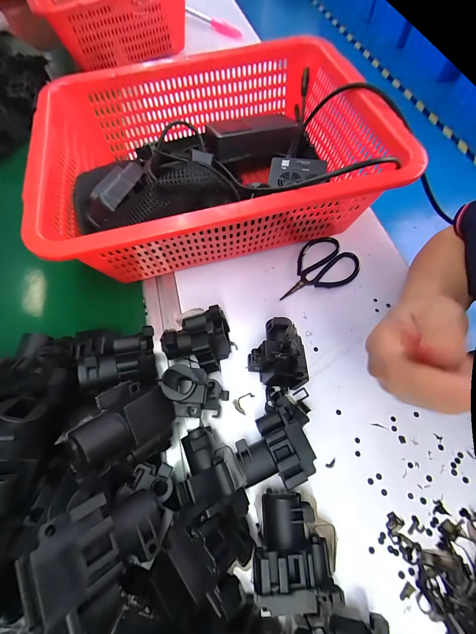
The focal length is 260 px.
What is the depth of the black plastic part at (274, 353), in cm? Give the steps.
Opposite edges: (280, 317), (280, 388)
True span ≈ 7.4 cm
Apparent span = 388 − 317 = 71 px
Distance = focal length × true span / apparent span = 260 × 7.4 / 71 = 27.1 cm
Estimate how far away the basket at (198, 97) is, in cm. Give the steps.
Opposite edges: (20, 226), (427, 154)
True span ≈ 53.3 cm
Apparent span = √((427 − 20)² + (226 − 154)²) = 413 px
Distance = focal length × true span / apparent span = 260 × 53.3 / 413 = 33.6 cm
